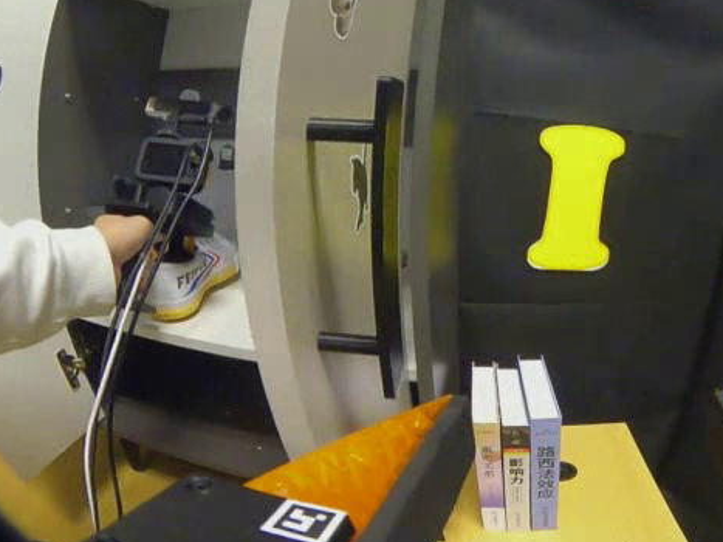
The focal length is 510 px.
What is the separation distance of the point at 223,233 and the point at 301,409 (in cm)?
66.3

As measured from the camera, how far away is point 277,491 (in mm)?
106

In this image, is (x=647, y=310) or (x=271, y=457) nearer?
(x=271, y=457)

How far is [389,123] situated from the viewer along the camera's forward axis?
0.17m

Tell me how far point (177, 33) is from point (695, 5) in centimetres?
100.9

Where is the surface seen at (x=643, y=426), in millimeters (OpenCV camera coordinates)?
(628, 465, 1022)

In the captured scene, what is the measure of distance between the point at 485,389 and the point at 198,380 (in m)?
0.47

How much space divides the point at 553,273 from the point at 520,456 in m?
0.50

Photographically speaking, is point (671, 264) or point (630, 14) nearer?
point (630, 14)

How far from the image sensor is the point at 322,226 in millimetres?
216

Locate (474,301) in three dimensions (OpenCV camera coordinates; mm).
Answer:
(221, 68, 967)

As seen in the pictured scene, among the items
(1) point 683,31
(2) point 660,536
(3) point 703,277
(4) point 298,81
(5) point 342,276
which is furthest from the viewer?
(3) point 703,277

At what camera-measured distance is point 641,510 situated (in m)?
0.58

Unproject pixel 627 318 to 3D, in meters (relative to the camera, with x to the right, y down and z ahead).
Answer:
(0.547, 0.130, 0.934)

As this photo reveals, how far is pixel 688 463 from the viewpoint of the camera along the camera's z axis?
1.00 meters

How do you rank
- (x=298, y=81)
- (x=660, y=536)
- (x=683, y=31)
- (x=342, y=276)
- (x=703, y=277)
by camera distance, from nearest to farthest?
1. (x=298, y=81)
2. (x=342, y=276)
3. (x=660, y=536)
4. (x=683, y=31)
5. (x=703, y=277)

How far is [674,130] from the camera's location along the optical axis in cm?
78.0

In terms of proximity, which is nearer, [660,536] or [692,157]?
[660,536]

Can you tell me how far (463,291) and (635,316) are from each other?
0.38 metres

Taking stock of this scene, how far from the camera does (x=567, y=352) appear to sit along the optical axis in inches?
38.64

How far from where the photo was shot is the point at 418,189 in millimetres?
392

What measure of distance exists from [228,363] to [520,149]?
2.265ft

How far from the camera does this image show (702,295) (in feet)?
2.92
